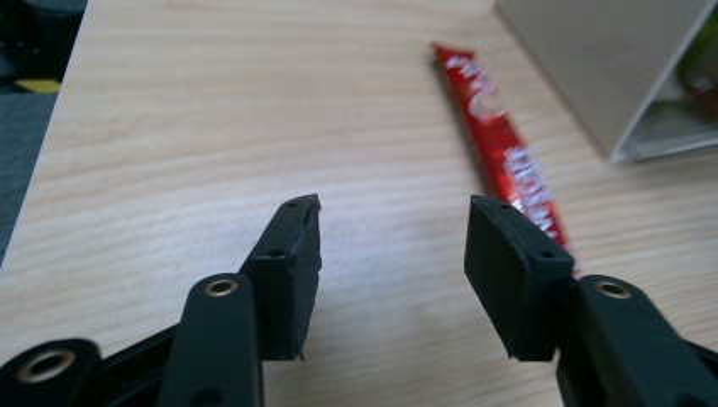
The sachet at x=498, y=144 appears at a camera distance of 15 cm.
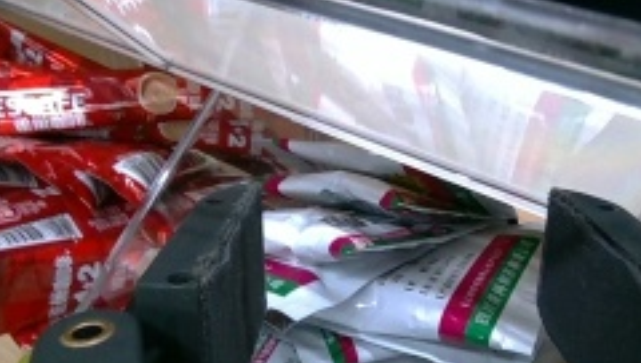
The white sachets at x=417, y=302 appears at a camera distance of 16 cm.
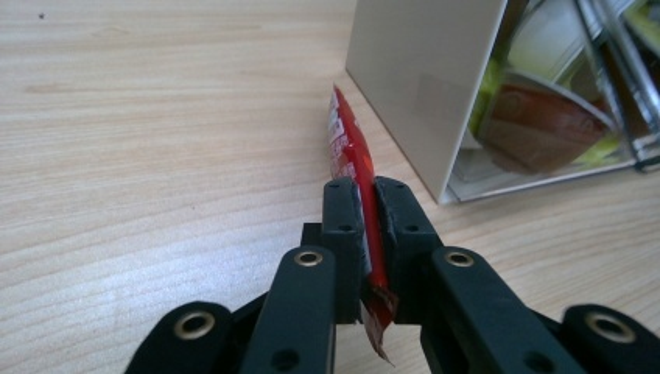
The spot at pixel x=388, y=31 appears at a camera distance of 18 cm.
